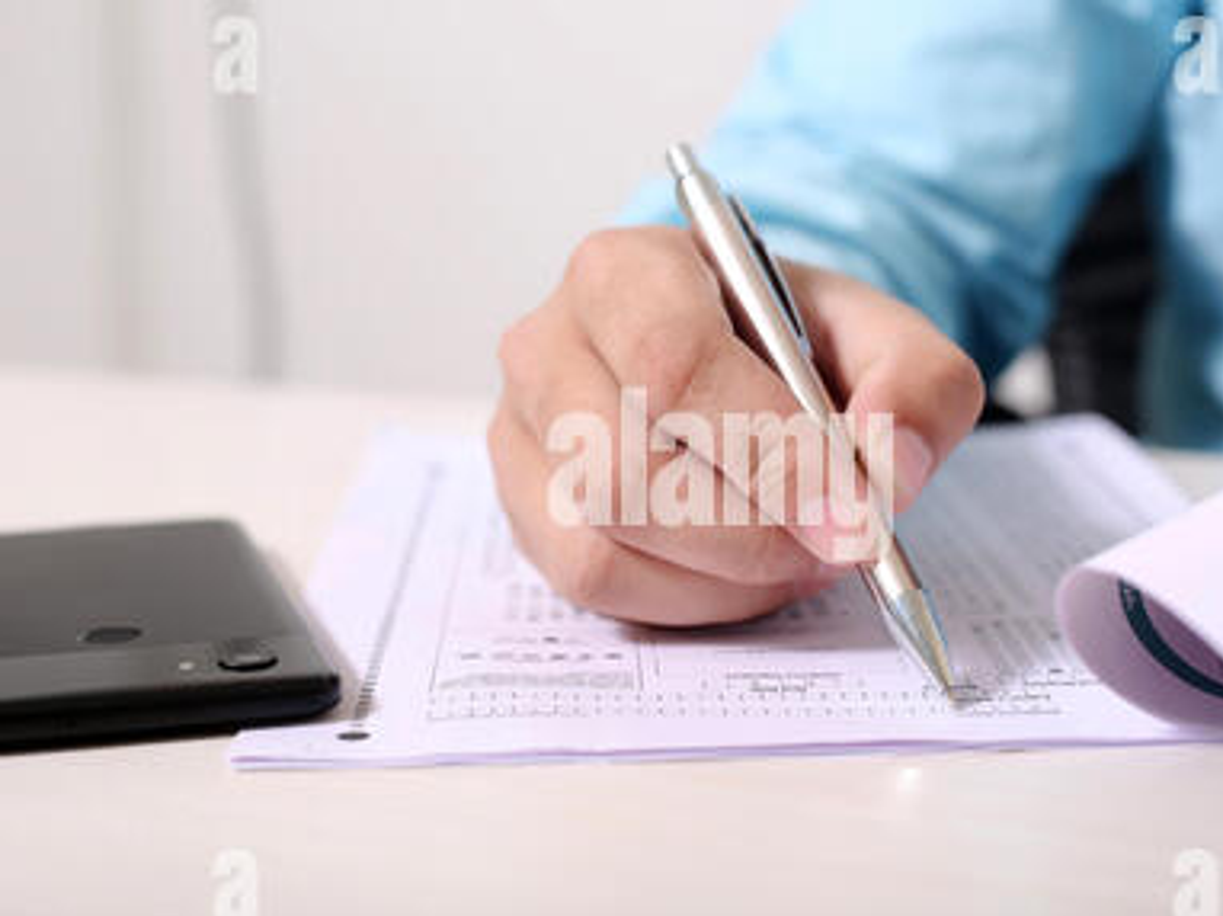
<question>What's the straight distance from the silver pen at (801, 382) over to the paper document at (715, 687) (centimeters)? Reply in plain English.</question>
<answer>In the real scene, the silver pen at (801, 382) and the paper document at (715, 687) are separated by 6.6cm, point to point.</answer>
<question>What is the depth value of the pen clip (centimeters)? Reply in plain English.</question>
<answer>The distance between the lens and the pen clip is 52.1cm.</answer>
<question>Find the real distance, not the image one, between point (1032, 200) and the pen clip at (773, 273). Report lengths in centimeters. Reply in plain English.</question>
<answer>Point (1032, 200) and the pen clip at (773, 273) sit about 22.2cm from each other.</answer>
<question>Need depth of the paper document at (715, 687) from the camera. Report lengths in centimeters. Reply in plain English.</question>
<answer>The paper document at (715, 687) appears at a camera distance of 47.7cm.</answer>
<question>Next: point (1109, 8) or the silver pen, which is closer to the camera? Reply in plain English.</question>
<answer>Comparing how far point (1109, 8) and the silver pen are from the camera, the nearer is the silver pen.</answer>
